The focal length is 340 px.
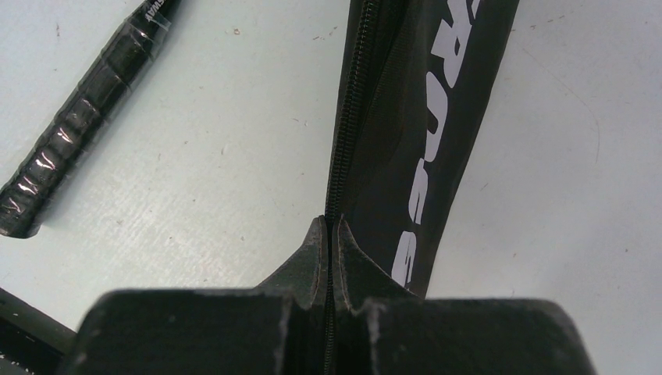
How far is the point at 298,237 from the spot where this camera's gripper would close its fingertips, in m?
0.12

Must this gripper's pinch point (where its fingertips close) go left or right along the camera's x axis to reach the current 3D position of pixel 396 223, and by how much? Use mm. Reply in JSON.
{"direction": "right", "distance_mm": 44}

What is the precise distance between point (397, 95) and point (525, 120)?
19.6cm

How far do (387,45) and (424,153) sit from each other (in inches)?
5.53

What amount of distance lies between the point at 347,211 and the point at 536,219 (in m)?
0.23

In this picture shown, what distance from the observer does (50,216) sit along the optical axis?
0.24 metres

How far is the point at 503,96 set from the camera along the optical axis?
0.27m

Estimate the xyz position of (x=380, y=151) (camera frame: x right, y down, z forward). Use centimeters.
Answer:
(2.2, -1.7, 15.5)

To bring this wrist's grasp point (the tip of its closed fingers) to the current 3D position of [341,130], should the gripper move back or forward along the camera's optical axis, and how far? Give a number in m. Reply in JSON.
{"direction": "back", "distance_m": 0.024}

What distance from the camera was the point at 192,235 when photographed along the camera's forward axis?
0.25 m

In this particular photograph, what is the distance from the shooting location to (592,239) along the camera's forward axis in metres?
0.30

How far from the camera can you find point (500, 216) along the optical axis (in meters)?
0.29

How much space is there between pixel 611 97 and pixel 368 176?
0.888 ft

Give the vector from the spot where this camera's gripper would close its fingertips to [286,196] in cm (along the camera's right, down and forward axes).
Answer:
(-3.5, -1.0, 10.9)

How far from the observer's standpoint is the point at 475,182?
0.28 metres

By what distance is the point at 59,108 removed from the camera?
8.96 inches

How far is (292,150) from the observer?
0.25m

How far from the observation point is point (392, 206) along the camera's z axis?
0.21m

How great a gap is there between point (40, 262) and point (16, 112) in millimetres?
105

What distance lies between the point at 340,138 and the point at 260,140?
5.39 inches

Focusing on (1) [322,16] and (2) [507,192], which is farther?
(2) [507,192]

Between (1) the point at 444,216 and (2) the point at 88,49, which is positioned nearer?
(2) the point at 88,49

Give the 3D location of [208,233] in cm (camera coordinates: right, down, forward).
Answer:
(-9.4, 3.4, 25.4)

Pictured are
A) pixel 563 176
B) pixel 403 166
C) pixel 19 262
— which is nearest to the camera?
pixel 403 166

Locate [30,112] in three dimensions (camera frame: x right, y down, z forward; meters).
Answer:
(-0.206, -0.051, 0.225)

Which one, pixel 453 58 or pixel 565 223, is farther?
pixel 565 223

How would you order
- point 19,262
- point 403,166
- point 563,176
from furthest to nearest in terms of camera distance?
point 563,176 → point 19,262 → point 403,166
